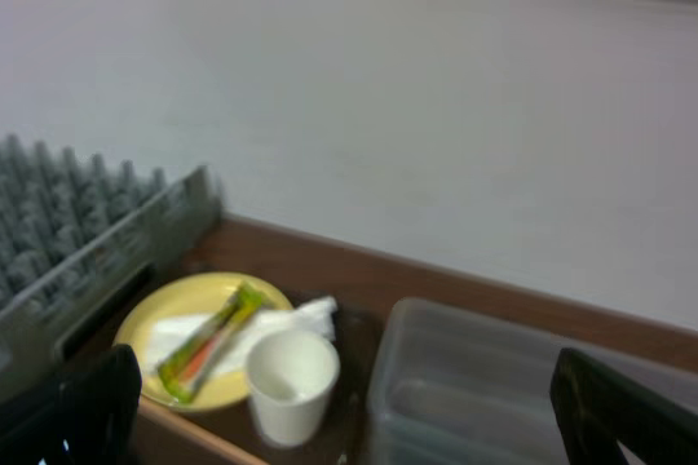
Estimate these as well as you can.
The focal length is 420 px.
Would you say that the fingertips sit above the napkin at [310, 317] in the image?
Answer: no
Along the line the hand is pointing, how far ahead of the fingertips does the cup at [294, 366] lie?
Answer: 228 millimeters
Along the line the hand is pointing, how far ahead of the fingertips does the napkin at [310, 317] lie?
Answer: 312 millimeters
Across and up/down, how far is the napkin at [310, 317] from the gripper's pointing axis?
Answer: left by 35 millimeters; down by 210 millimeters
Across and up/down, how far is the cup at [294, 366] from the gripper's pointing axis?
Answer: left by 44 millimeters; down by 204 millimeters
